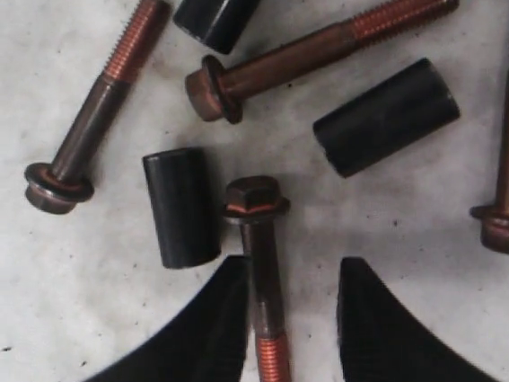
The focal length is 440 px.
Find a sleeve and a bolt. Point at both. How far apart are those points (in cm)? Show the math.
Sleeve: pixel (181, 208), depth ≈ 12.6 cm
Bolt: pixel (258, 261), depth ≈ 12.8 cm
Offset across the image ≈ 2.7 cm
Depth offset = 12.8 - 12.6 = 0.2 cm
Total distance = √(offset across the image² + depth offset²) = √(2.7² + 0.2²) = 2.7 cm
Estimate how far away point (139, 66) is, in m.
0.132
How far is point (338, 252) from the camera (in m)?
0.134
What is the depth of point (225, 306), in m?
0.087
